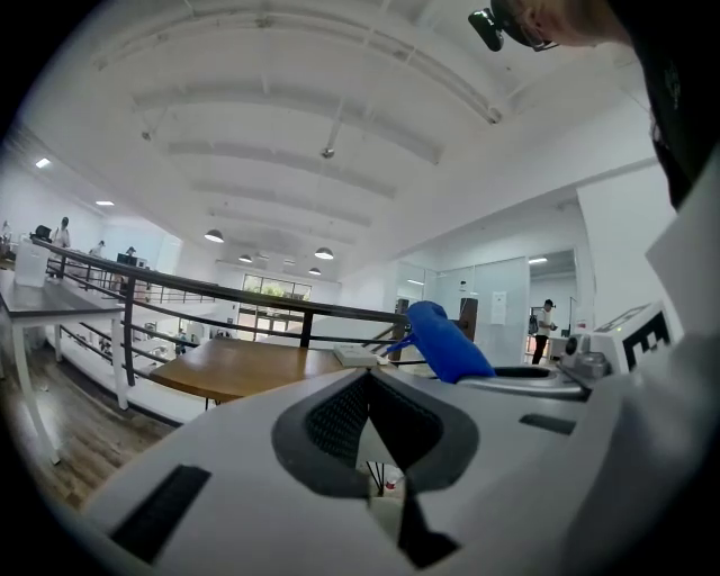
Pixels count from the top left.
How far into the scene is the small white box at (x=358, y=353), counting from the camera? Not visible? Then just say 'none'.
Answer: 0.88 meters
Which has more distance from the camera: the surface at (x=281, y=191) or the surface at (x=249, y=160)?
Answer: the surface at (x=281, y=191)
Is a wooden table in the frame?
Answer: yes
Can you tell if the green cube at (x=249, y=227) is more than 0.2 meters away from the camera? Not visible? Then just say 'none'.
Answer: none
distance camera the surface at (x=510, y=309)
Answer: 2.66 meters
